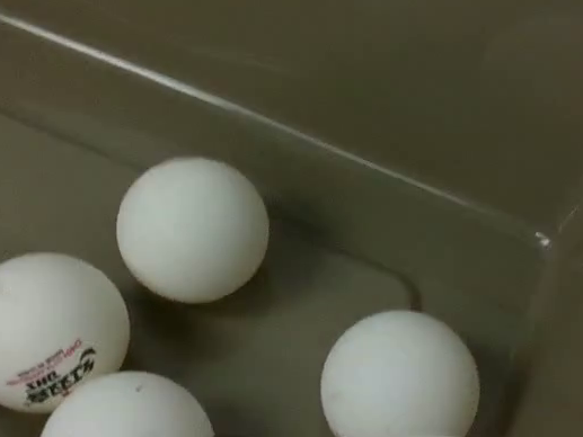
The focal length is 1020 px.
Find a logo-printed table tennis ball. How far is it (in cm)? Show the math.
Location: (43, 329)
Edges: (0, 263), (75, 385)
Span in the image = √((75 - 0)² + (385 - 263)²) = 143 px
Physical span ≈ 3.5 cm
Distance from the camera = focal length × physical span / span in the image = 1020 × 3.5 / 143 = 25.0 cm
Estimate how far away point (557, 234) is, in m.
0.302
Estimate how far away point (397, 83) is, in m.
0.288
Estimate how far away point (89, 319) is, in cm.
23.8
